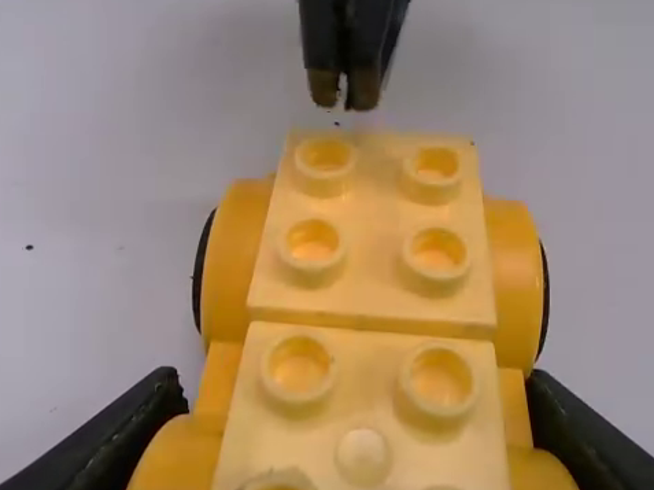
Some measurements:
Distance of the pale yellow block at column 328, row 448 from the gripper fingertips (inches)? approximately 1.5 inches
